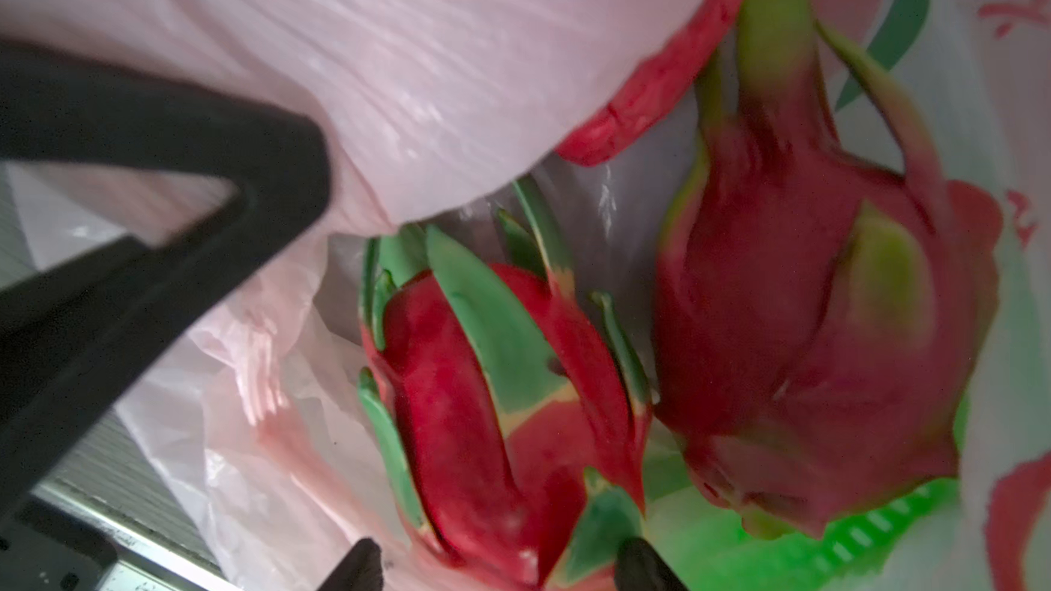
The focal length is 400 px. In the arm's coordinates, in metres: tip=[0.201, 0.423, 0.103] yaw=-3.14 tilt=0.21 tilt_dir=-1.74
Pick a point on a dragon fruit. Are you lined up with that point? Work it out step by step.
Dragon fruit: at (826, 295)
Spot straight below the gripper: (514, 556)
Gap right in the image ≈ 0.068 m
Gap up in the image ≈ 0.058 m
Image right, in the arm's axes = (cos(yaw), sin(yaw)) = (cos(-3.14), sin(-3.14)) = (-1.000, -0.002)
Image up, in the arm's axes = (-sin(yaw), cos(yaw)) = (0.002, -1.000)
Move = gap right * image right + gap up * image up = 0.068 * (-1.000, -0.002) + 0.058 * (0.002, -1.000) = (-0.068, -0.058) m
Goal = tip + move = (0.201, 0.423) + (-0.068, -0.058) = (0.133, 0.365) m
Length of the move = sqrt((-0.068)^2 + (-0.058)^2) = 0.089 m
Lined up (within 0.02 m)? 0.089 >= 0.02, so no
